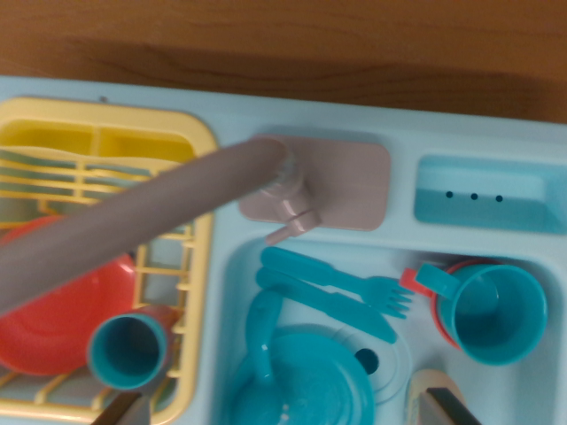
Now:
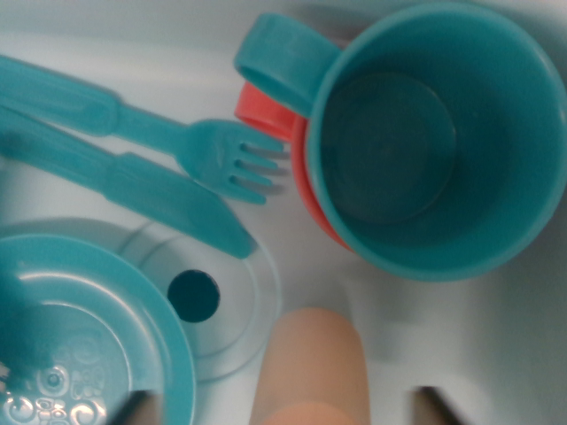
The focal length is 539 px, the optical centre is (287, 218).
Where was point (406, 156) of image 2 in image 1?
[474, 300]
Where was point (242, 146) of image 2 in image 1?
[393, 290]
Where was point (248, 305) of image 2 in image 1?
[394, 366]
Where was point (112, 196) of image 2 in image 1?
[329, 313]
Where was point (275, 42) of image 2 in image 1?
[436, 277]
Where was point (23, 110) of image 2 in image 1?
[288, 274]
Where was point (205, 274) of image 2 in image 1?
[371, 350]
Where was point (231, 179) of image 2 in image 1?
[387, 305]
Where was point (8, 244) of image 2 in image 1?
[285, 338]
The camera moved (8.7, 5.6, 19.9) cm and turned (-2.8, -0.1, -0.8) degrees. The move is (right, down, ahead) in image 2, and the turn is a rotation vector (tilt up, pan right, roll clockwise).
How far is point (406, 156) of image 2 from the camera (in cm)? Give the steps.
In image 1: (474, 300)
Lens distortion: small
With the camera's turn undone = (474, 300) rotated by (2.8, 0.1, 0.8) degrees = (473, 276)
Shift in y = 276 - 156 = 120 px
Pixels from centre = 276 - 218 = 58 px
Depth = (focal length × move down - pixels from centre × move ahead) / shift = (539 × 5.6 - 58 × 19.9) / 120 = (3018.4 - 1154.2) / 120 = 1864.2 / 120 = 15.5 cm
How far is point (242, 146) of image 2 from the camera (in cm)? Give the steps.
In image 1: (393, 290)
Lens distortion: small
With the camera's turn undone = (393, 290) rotated by (2.8, 0.1, 0.8) degrees = (393, 265)
Shift in x = 393 - 242 = 151 px
Pixels from centre = 393 - 287 = 106 px
Depth = (focal length × move right - pixels from centre × move ahead) / shift = (539 × 8.7 - 106 × 19.9) / 151 = (4689.3 - 2109.4) / 151 = 2579.9 / 151 = 17.1 cm
